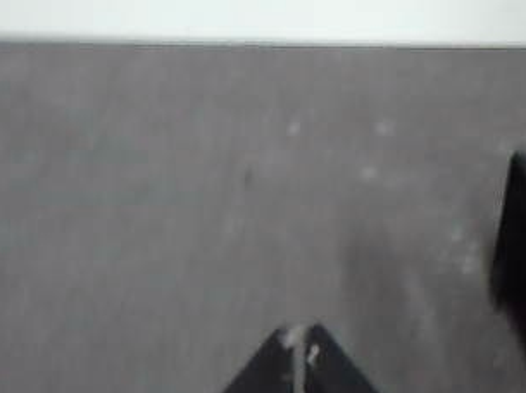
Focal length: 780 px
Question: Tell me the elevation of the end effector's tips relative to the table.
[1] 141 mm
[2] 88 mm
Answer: [1]

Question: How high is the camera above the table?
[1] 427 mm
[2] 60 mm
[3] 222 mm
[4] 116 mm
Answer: [3]

